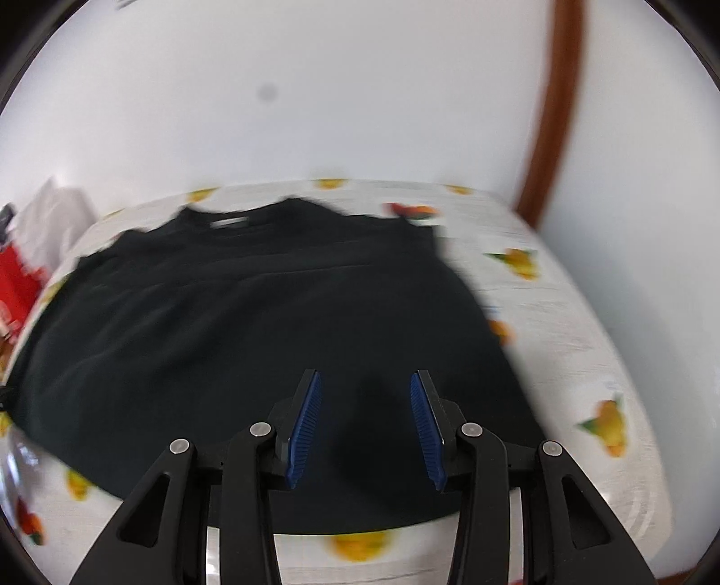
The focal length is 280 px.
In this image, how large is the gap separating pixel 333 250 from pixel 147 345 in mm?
219

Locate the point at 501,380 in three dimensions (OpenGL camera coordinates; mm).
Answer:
(113, -60, -203)

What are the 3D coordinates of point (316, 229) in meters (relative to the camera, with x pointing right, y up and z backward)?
(-0.058, 0.095, -0.333)

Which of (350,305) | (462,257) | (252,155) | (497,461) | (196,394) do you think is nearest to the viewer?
(497,461)

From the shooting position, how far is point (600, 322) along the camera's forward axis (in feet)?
1.173

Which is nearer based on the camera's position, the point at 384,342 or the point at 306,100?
the point at 384,342

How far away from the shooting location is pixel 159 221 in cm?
36.1

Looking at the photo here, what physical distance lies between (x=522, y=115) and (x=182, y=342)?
0.655 meters

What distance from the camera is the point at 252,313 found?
9.10 inches

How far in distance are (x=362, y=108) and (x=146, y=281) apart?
422mm

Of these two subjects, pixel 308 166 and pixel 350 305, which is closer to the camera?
pixel 350 305

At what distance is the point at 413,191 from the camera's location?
0.461m

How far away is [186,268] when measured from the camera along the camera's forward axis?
0.273m

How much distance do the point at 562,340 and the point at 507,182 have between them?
410 mm

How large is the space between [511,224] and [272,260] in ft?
1.272

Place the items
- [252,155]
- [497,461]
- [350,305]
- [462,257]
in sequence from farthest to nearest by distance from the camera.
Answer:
[252,155], [462,257], [350,305], [497,461]

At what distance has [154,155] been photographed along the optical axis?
1.207 ft

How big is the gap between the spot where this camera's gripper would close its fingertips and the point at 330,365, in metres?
0.077

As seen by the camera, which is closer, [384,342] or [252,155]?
[384,342]

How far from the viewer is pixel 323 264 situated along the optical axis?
0.287 metres

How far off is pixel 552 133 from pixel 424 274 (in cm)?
45.2

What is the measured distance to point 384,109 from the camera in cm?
39.0

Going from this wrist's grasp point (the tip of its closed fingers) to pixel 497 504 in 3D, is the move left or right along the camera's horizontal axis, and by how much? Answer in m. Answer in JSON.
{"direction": "right", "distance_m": 0.030}

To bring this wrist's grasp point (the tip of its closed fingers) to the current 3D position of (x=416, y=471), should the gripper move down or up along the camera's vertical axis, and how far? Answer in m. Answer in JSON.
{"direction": "down", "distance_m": 0.070}

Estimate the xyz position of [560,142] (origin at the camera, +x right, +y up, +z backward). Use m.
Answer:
(0.393, 0.326, -0.375)

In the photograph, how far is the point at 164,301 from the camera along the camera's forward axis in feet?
0.784

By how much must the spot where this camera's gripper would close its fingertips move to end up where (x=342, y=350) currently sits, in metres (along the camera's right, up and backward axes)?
(-0.017, 0.003, -0.082)
